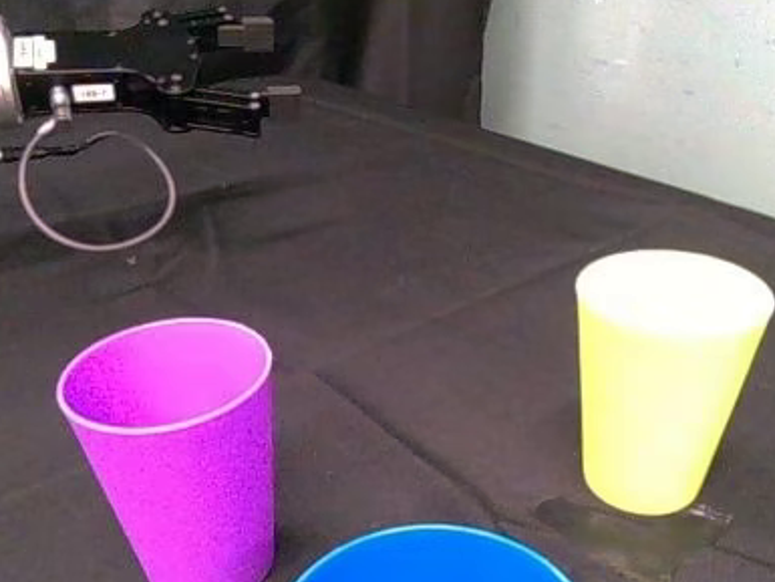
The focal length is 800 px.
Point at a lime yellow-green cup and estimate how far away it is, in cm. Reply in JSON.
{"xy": [673, 321], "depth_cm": 25.0}
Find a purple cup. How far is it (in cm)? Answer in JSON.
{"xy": [168, 401], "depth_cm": 27.3}
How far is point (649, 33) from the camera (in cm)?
83.8
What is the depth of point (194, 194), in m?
0.602
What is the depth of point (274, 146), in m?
0.691
